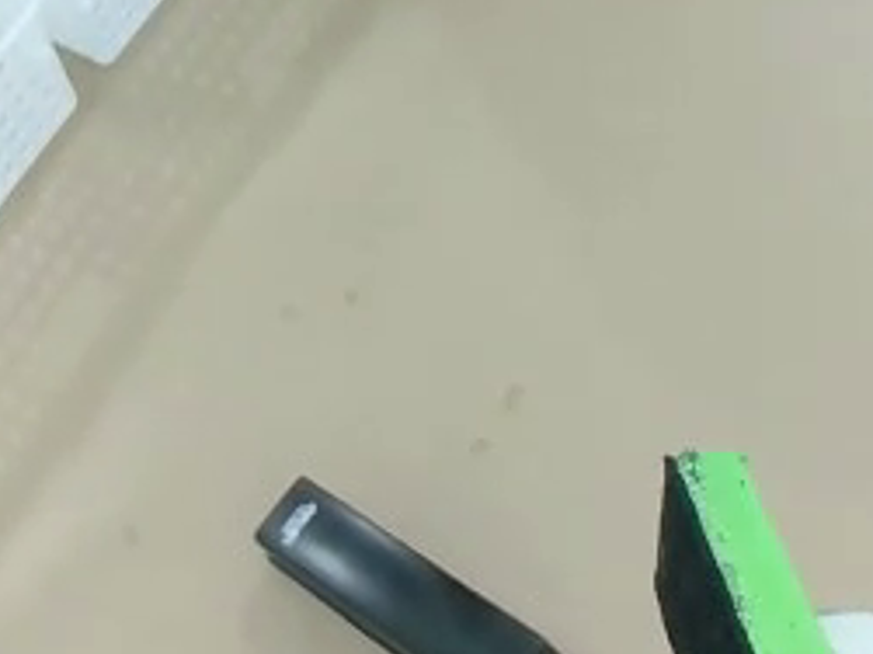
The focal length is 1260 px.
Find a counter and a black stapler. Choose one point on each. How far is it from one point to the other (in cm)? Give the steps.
Counter: at (777, 144), depth ≈ 49.4 cm
Black stapler: at (419, 613), depth ≈ 38.7 cm
Difference across the image ≈ 21.1 cm
Depth difference = 49.4 − 38.7 = 10.7 cm
Straight-line distance = √(difference across the image² + depth difference²) = √(21.1² + 10.7²) = 23.7 cm
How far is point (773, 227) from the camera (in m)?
0.476
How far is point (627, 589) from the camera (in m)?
0.417
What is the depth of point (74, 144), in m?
0.554
